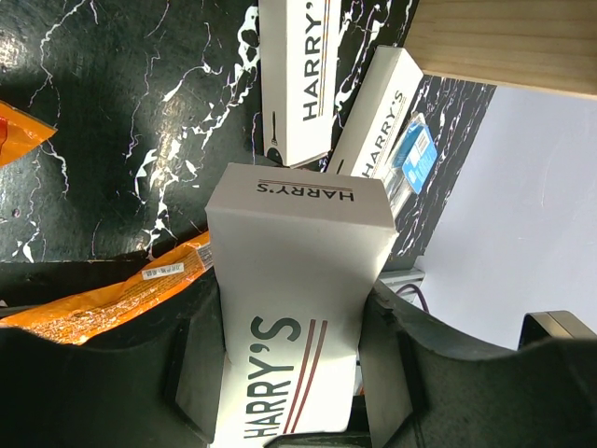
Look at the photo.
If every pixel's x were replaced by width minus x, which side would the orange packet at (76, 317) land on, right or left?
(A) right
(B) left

(A)

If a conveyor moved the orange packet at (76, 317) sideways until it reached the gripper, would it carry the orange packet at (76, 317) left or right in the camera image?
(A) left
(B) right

(B)

